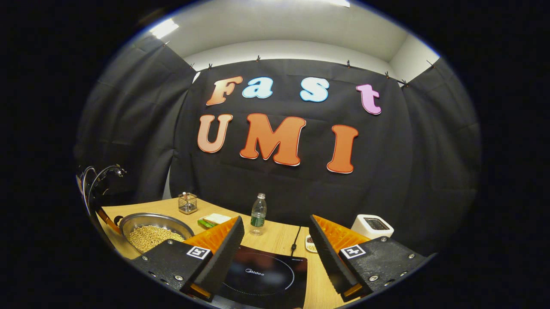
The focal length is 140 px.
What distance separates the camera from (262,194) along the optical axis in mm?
529

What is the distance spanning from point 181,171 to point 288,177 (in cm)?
79.2

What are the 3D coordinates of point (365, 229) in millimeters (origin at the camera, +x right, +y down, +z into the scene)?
(290, 266, 315)

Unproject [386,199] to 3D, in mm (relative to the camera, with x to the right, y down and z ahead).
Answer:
(659, 286, 578)

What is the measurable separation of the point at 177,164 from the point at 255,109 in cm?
73.4

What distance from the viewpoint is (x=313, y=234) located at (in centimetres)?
11.8

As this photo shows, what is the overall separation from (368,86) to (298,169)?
2.705 feet

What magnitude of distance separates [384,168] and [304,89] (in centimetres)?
72.4

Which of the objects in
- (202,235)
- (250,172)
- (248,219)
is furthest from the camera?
(250,172)

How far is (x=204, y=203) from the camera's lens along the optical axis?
29.06 inches

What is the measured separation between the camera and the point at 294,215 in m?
0.714

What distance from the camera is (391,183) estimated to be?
579mm

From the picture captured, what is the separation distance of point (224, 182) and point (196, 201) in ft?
0.761

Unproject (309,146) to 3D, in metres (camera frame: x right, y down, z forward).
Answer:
(0.178, -0.064, 0.711)

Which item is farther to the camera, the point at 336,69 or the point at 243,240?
the point at 336,69

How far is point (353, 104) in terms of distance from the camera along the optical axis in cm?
66.8

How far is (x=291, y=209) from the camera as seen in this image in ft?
2.363

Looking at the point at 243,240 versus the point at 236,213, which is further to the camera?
the point at 236,213

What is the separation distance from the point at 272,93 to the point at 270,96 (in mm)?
33

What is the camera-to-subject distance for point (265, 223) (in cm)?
63.7

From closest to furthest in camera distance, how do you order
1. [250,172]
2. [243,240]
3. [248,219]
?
[243,240], [248,219], [250,172]

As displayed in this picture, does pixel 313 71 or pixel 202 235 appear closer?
pixel 202 235

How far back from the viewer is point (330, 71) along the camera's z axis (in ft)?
2.352
